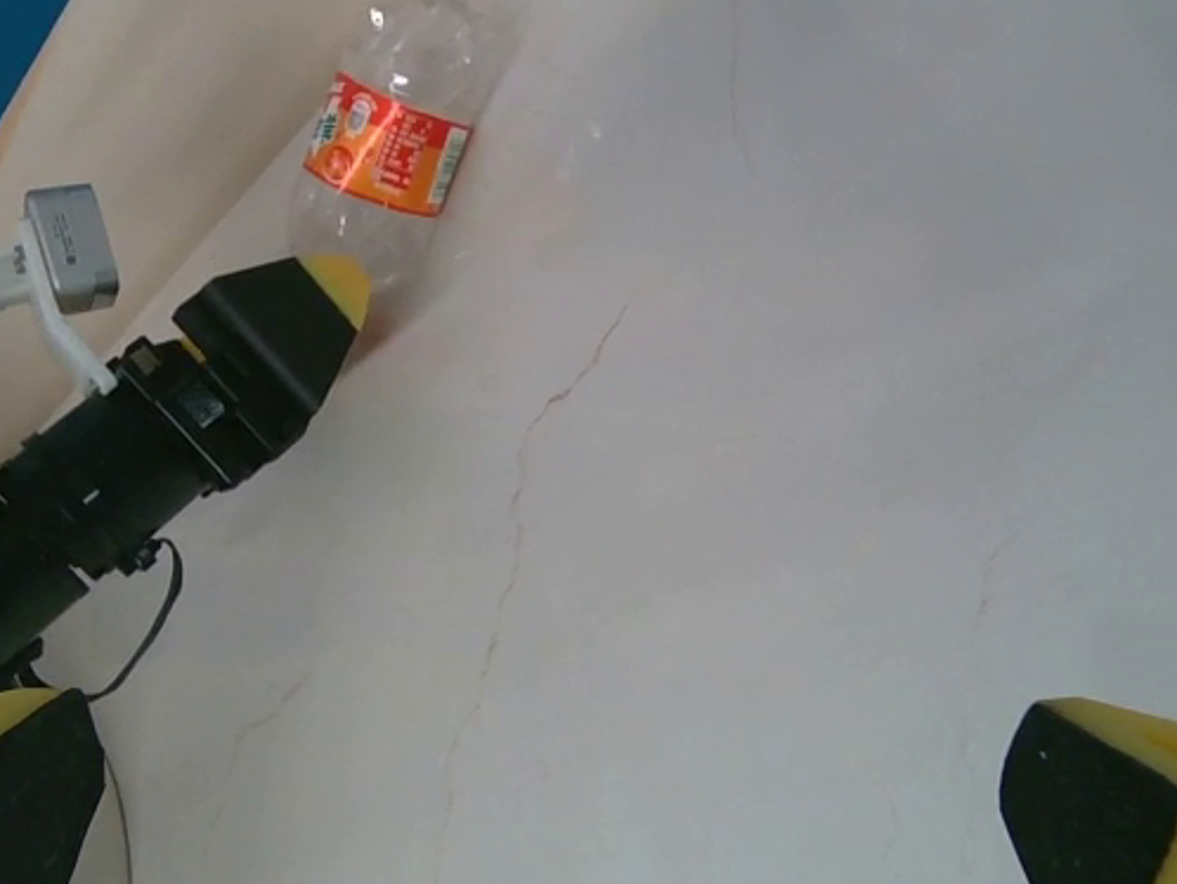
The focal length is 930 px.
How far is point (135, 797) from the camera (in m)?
0.531
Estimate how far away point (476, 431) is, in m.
0.377
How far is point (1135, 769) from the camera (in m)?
0.076
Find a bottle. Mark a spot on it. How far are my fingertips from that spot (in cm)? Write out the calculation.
Where the fingertips would meet: at (549, 738), depth ≈ 9.4 cm
Bottle: at (412, 86), depth ≈ 40.9 cm
Ahead = object depth - fingertip depth = 40.9 - 9.4 = 31.5 cm
Right of the fingertips ≈ -5.6 cm
Down from the fingertips ≈ -17.5 cm
Distance = √(ahead² + right² + down²) = √(31.5² + (-5.6)² + (-17.5)²) = 36.5 cm
